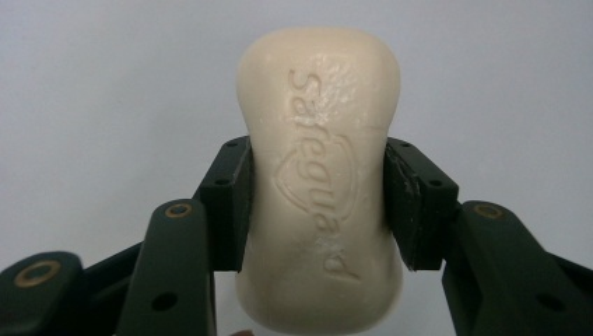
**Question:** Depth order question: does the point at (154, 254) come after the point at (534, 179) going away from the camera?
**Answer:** No

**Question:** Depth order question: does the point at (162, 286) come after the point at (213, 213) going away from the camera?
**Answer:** No

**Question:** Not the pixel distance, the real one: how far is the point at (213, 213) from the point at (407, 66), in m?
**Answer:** 0.146

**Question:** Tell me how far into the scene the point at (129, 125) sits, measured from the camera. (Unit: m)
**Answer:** 0.158

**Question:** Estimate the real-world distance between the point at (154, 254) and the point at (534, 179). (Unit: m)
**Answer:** 0.193

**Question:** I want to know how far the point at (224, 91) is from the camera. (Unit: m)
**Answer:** 0.163

